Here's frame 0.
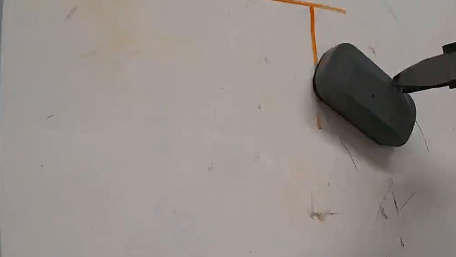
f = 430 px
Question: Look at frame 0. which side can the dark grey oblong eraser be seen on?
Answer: Right

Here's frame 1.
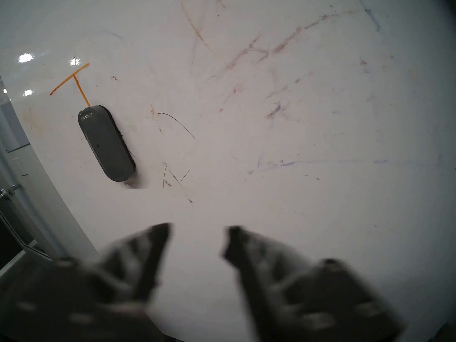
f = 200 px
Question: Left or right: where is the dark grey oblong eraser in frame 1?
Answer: Left

